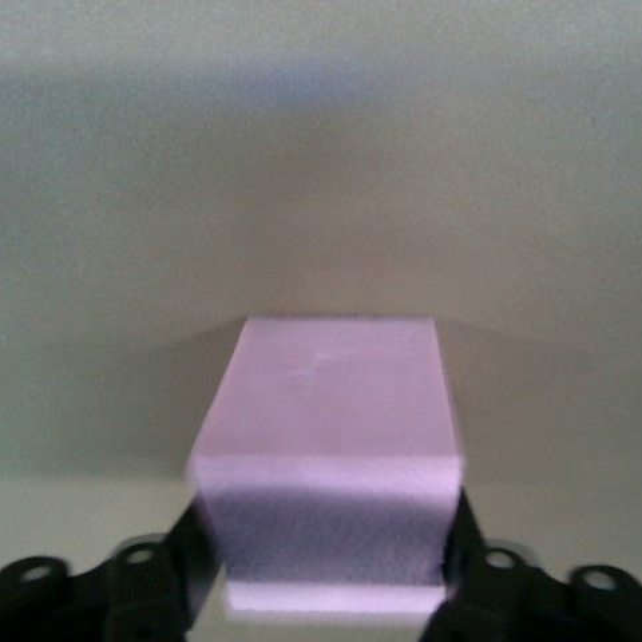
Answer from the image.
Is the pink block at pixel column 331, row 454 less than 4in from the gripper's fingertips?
yes
